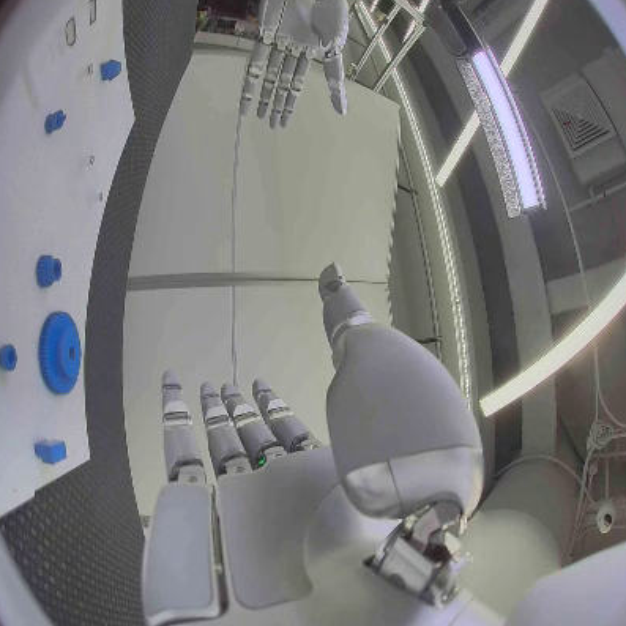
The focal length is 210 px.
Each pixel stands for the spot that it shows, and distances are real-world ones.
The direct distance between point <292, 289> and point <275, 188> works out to 342 millimeters.
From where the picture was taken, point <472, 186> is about 1656 millimeters away.
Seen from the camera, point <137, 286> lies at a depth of 618 millimeters.
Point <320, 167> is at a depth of 876 millimeters.
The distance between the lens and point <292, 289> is 816 millimeters.
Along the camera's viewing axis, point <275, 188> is 811 millimeters out.
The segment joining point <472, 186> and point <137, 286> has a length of 2633 millimeters.
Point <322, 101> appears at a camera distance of 878 millimeters.
